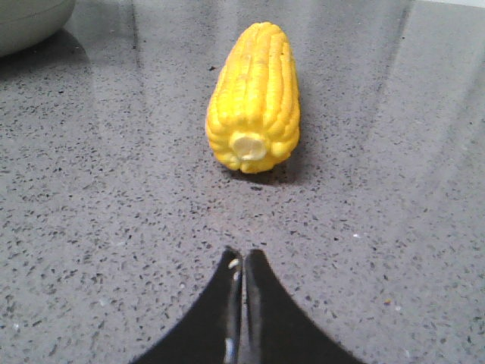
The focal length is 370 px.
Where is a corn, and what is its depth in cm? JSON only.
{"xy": [253, 110], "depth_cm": 18.0}
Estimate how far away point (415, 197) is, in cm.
20.7
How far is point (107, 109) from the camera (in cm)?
25.3
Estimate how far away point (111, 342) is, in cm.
13.1
